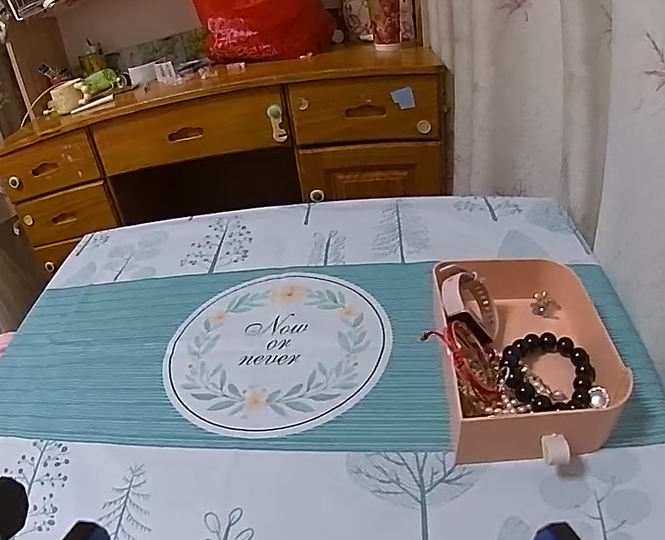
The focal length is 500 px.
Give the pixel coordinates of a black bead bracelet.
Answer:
(551, 362)

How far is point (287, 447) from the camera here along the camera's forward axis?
0.336 m

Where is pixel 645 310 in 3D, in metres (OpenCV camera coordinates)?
(0.281, 0.021, 0.382)

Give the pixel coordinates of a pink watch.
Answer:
(469, 301)

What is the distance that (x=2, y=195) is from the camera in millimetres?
1251

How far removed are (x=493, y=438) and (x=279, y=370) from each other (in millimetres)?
184

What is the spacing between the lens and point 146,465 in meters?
0.332

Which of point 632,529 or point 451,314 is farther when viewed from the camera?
point 451,314

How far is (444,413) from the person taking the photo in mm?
346

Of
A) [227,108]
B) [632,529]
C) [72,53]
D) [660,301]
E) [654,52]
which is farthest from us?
[72,53]

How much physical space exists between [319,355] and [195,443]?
12.6 centimetres

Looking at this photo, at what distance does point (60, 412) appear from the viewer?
389mm

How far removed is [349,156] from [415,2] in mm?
556

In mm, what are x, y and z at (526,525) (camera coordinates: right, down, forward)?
(124, 153, 263)

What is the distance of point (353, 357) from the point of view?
40.3cm

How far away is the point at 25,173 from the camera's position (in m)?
1.149

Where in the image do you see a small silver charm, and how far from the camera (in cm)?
(547, 305), 41.4 cm

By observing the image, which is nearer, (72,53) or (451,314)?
(451,314)

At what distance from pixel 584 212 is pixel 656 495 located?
15.86 inches

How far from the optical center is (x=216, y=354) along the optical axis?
16.71 inches

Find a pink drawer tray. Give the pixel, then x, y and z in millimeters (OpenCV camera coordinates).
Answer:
(530, 435), at (129, 101, 288)
